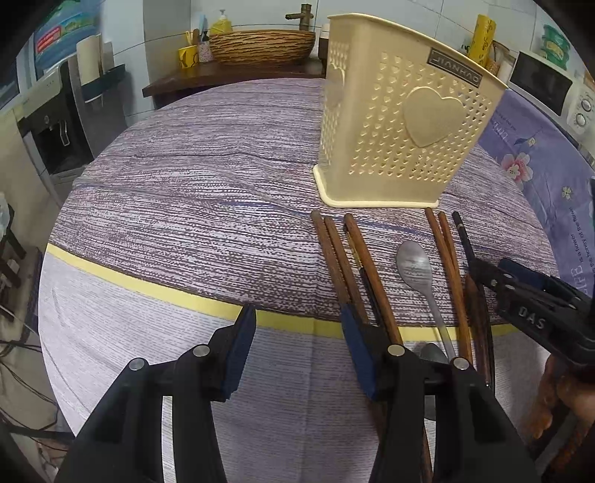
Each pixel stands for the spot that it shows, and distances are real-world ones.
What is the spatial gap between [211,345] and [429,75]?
0.19 metres

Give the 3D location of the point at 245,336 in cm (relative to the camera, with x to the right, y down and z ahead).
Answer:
(-2.3, 3.7, 9.2)

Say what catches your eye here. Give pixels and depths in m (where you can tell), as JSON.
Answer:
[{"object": "purple striped cloth", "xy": [208, 193], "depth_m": 0.191}, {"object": "wicker basket", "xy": [260, 46]}, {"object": "cream perforated utensil holder", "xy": [402, 138], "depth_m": 0.138}, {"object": "metal spoon", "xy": [415, 266], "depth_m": 0.157}, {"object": "black chopstick", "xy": [463, 238], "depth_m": 0.185}, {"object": "yellow band", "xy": [149, 288]}]

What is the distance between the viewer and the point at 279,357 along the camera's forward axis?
12.1 centimetres

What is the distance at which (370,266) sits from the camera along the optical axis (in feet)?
0.51

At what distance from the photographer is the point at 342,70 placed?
0.11 meters

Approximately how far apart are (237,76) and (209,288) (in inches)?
26.62

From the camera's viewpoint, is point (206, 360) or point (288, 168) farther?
point (288, 168)

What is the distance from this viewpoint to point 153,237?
0.527ft

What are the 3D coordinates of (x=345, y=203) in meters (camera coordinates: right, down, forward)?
(0.041, -0.039, 0.191)

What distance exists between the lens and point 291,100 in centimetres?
34.1

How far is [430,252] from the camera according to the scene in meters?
0.17

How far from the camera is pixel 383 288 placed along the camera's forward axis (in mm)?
147

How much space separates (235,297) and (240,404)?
0.07 m

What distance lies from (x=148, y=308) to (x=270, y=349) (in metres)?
0.09

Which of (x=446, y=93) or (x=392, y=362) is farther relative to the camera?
(x=446, y=93)

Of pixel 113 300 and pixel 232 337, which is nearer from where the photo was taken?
pixel 232 337

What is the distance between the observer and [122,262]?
0.14 meters
